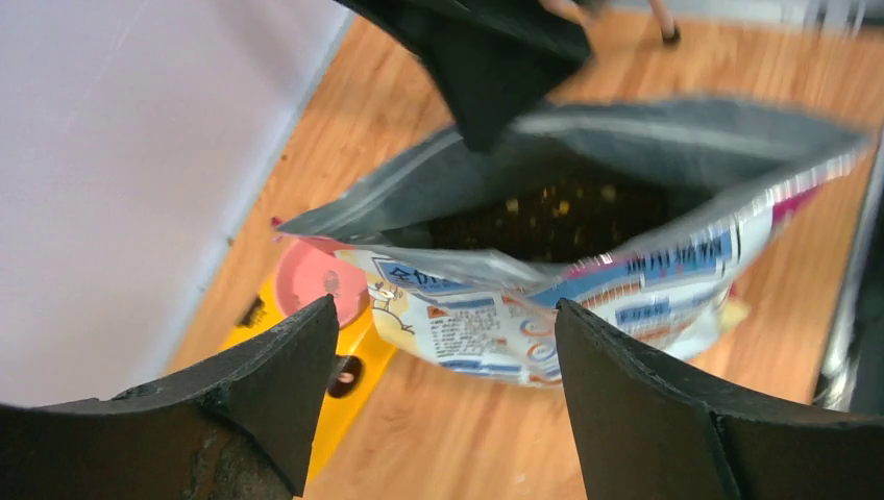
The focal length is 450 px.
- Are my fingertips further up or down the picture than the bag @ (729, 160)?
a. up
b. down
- b. down
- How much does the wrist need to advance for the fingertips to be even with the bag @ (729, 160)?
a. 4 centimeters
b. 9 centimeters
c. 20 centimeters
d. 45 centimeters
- b. 9 centimeters
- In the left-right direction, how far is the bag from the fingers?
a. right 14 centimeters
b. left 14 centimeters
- a. right 14 centimeters
